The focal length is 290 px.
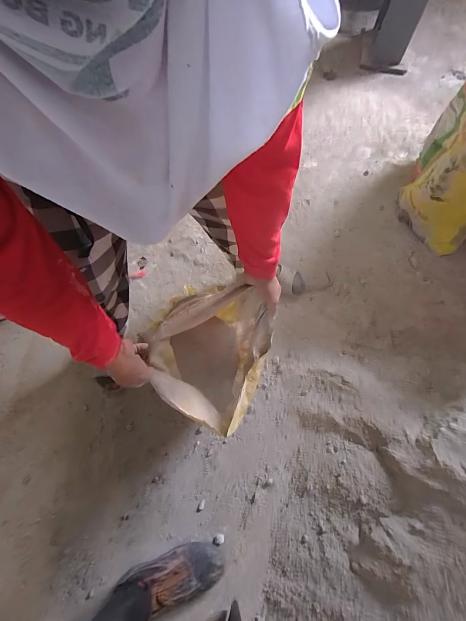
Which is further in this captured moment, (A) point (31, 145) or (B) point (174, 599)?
(B) point (174, 599)

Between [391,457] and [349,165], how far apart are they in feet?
4.074

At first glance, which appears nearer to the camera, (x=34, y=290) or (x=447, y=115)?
(x=34, y=290)

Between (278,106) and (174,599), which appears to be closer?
(278,106)

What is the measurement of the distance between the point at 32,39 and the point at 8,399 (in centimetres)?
116.1

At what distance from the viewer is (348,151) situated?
1.400 m

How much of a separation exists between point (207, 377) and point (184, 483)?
0.393 meters

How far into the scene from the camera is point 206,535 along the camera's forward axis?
84.6 centimetres

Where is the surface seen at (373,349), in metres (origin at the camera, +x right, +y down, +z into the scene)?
(0.496, 0.137, 1.020)

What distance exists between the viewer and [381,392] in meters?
0.935

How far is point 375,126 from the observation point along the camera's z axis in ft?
4.903

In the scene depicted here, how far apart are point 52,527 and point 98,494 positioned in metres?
0.137

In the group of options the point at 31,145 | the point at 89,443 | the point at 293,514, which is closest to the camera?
the point at 31,145

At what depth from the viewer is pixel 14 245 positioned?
0.948ft

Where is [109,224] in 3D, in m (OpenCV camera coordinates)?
(-0.116, -0.080, 0.271)

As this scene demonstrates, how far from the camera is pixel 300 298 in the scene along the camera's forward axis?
1.125 metres

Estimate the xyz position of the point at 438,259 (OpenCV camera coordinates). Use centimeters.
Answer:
(83.4, -20.8, 117.5)

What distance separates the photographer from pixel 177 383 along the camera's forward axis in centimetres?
61.6

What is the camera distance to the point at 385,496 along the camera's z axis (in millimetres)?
776

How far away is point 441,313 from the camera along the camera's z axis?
1.076 metres

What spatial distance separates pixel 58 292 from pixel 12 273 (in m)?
0.054

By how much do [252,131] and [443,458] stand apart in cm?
89.0

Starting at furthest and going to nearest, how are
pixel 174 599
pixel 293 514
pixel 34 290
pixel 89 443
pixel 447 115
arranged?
pixel 447 115 > pixel 89 443 > pixel 293 514 > pixel 174 599 > pixel 34 290
